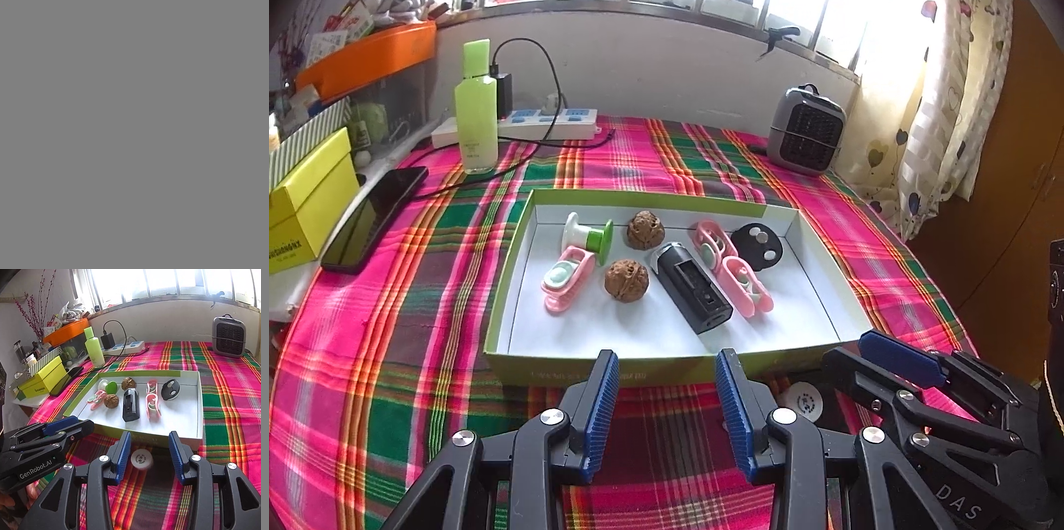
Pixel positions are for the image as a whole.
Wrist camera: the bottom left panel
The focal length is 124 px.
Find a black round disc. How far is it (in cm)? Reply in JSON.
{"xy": [171, 389], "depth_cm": 22.2}
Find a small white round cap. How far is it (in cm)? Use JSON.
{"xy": [142, 458], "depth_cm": 14.2}
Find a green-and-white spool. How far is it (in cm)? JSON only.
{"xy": [108, 387], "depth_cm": 25.0}
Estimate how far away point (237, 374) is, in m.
0.259
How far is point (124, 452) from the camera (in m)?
0.092
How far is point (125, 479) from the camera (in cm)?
14.1
